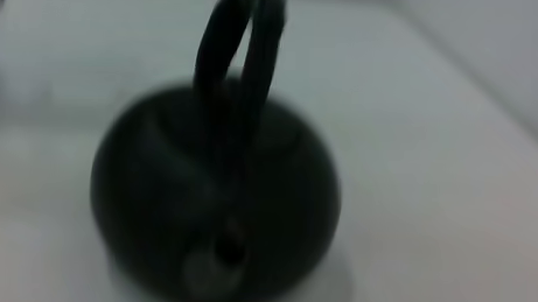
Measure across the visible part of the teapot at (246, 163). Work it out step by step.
Actual size ≈ 11.4 cm
Edges: (158, 91), (333, 235)
Size in the image = sqrt((333 - 158)^2 + (235 - 91)^2) = 227 px
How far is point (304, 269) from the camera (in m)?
0.339
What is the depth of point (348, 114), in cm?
55.3
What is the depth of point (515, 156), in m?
0.535
